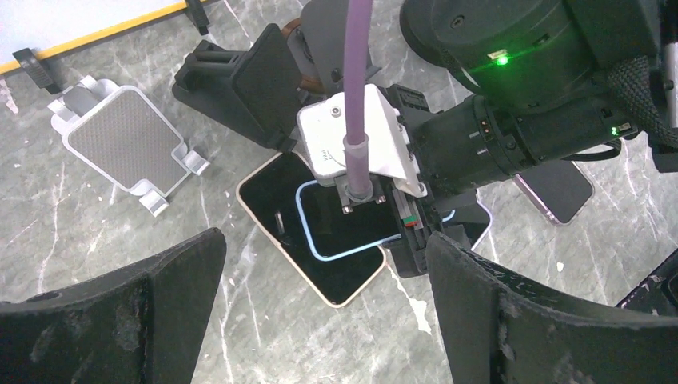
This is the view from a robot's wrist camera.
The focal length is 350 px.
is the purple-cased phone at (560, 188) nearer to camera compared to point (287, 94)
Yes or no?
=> no
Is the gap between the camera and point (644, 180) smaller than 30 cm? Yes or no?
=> no
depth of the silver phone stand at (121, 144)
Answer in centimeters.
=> 26.7
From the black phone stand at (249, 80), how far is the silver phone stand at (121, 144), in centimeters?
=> 11.2
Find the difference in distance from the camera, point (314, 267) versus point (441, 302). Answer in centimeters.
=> 19.8
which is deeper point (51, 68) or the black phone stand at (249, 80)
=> point (51, 68)
